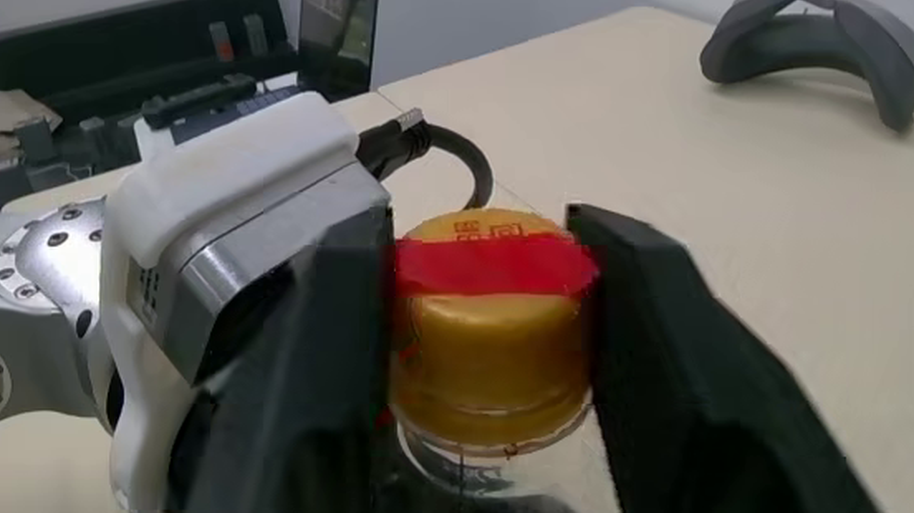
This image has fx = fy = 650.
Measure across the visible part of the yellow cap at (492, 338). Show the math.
True size ~ 3.4 cm
Opposite edges: (486, 450), (499, 209)
Size in the image = sqrt((499 - 486)**2 + (450 - 209)**2) = 241 px
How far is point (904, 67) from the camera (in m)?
0.440
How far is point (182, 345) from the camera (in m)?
0.109
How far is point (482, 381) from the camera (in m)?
0.081
